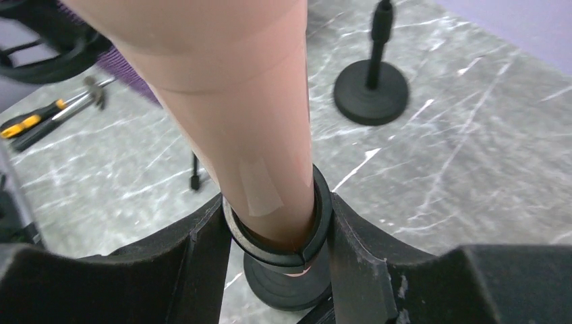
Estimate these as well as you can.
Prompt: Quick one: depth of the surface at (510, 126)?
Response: 39 centimeters

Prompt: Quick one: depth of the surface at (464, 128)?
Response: 40 centimeters

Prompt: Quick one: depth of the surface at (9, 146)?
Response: 47 centimeters

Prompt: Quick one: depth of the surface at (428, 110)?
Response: 41 centimeters

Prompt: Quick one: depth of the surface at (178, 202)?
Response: 40 centimeters

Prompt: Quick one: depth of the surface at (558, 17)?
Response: 38 centimeters

